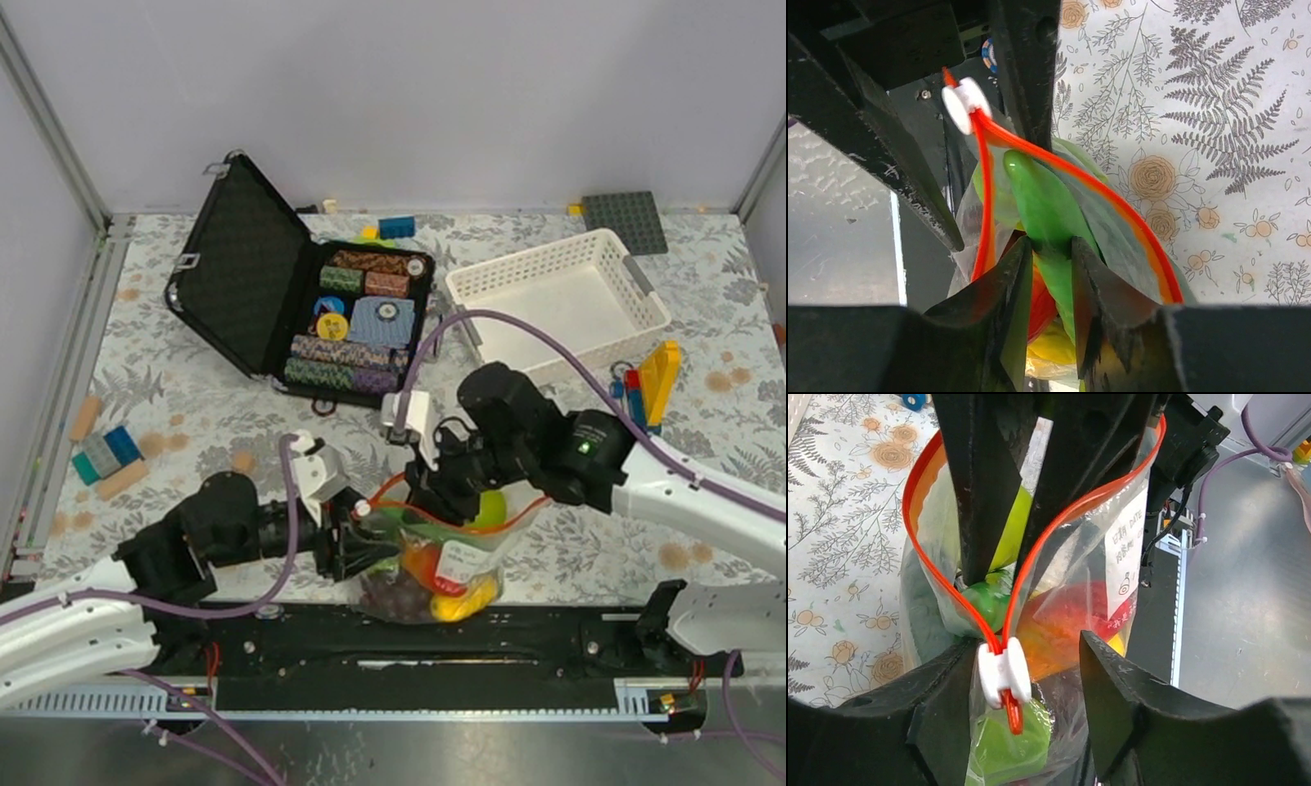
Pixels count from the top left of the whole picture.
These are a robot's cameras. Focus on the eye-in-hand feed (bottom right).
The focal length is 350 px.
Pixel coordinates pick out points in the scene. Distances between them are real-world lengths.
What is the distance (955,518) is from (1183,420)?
30.5cm

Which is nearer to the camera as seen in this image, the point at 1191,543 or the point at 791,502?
the point at 791,502

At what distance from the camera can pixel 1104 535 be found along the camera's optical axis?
0.131 meters

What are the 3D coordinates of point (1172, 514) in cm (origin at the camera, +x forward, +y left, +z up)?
(49.9, -17.2, 10.6)

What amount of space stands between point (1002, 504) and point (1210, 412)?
30.3 centimetres

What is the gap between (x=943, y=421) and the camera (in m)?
0.102

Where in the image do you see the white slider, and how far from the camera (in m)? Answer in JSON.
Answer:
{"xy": [1004, 672], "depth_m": 0.106}

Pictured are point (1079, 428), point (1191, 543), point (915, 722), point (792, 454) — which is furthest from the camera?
point (1191, 543)

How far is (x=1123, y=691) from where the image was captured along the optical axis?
0.084 m

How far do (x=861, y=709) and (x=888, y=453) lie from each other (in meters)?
0.404

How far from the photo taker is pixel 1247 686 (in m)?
0.386

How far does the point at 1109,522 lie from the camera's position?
131 mm

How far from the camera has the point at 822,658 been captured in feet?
0.876

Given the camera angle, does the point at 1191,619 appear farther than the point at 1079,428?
Yes

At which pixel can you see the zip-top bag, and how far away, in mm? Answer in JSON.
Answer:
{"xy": [1071, 561], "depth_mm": 131}

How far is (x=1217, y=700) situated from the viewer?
1.194 feet

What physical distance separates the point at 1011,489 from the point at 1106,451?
0.130 ft

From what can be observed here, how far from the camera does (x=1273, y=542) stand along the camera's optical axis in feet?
1.773

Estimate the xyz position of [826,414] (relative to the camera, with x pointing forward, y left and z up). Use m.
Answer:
(0.393, 0.257, 0.204)
